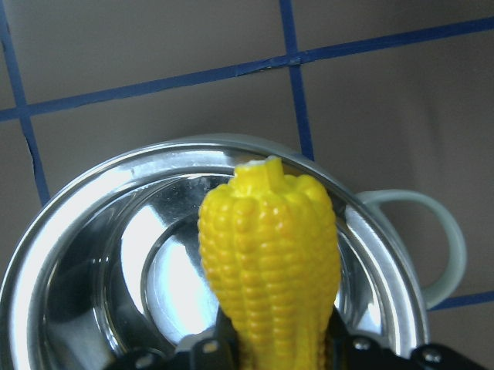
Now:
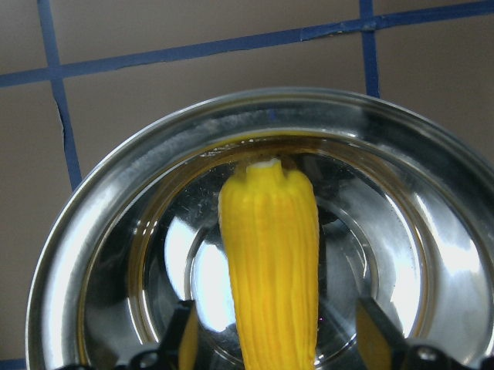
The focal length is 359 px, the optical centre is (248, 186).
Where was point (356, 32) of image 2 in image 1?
[284, 67]
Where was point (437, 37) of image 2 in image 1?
[355, 68]
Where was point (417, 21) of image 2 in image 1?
[336, 55]
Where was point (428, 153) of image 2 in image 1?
hidden
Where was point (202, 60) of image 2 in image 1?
[151, 96]
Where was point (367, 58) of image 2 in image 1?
[295, 88]
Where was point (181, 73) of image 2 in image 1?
[133, 108]
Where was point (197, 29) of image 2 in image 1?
[145, 69]
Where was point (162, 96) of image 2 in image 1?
[118, 129]
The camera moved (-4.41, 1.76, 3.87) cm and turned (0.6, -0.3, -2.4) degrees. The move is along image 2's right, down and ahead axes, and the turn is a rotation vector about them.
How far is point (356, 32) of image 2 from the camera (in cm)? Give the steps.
In image 1: (284, 67)
Lens distortion: small
Without the rotation = (284, 67) rotated by (-0.6, 0.3, 2.4) degrees = (291, 73)
Shift in x = 291 - 356 = -65 px
Pixels from centre = 291 - 248 = 43 px
Depth = (focal length × move right - pixels from centre × move ahead) / shift = (359 × (-4.41) - 43 × 3.87) / (-65) = (-1583.19 - 166.41) / (-65) = -1749.6 / (-65) = 26.9 cm
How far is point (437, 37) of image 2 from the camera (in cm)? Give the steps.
In image 1: (355, 68)
Lens distortion: small
Without the rotation = (355, 68) rotated by (-0.6, 0.3, 2.4) degrees = (361, 77)
Shift in x = 361 - 437 = -76 px
Pixels from centre = 361 - 248 = 113 px
Depth = (focal length × move right - pixels from centre × move ahead) / shift = (359 × (-4.41) - 113 × 3.87) / (-76) = (-1583.19 - 437.31) / (-76) = -2020.5 / (-76) = 26.6 cm
